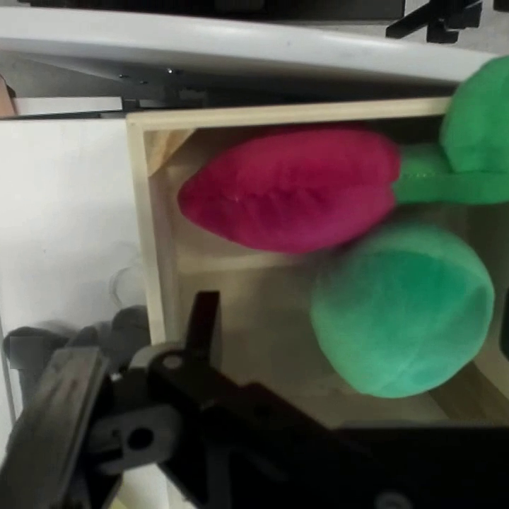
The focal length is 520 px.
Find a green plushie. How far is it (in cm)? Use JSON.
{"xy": [401, 306], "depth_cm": 16.5}
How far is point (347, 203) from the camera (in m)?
0.166
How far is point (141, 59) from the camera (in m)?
0.189
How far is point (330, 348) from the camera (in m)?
0.187
